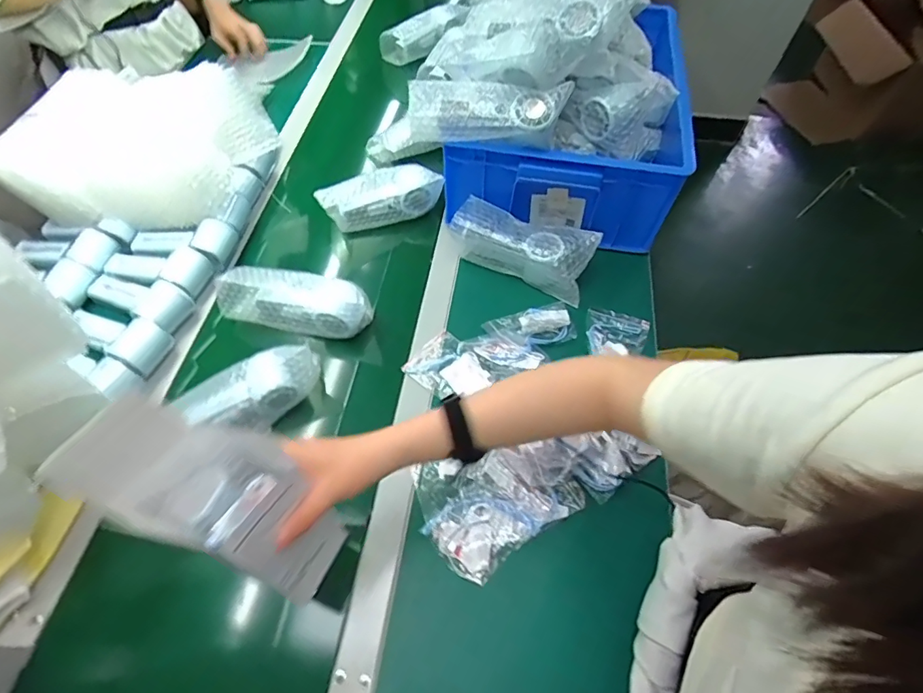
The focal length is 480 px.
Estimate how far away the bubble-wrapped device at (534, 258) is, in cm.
72.1
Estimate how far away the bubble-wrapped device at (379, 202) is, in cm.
77.2
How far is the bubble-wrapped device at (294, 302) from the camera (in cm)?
66.0
